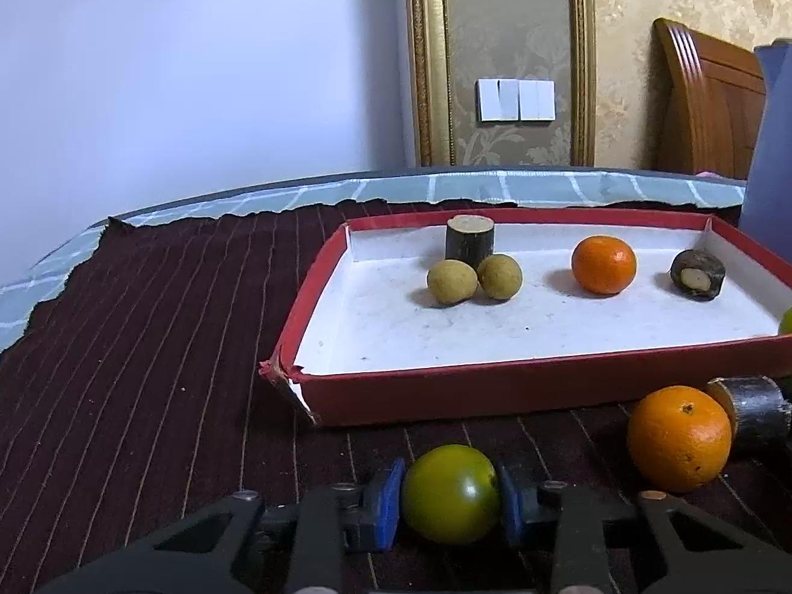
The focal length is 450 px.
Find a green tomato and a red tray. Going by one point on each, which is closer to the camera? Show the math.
Green tomato: at (450, 492), depth ≈ 12.9 cm
Red tray: at (514, 380), depth ≈ 18.0 cm
Compare the depths: 12.9 < 18.0
Answer: green tomato
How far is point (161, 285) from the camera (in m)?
0.341
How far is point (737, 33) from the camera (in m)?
0.885
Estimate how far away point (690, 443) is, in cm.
14.4
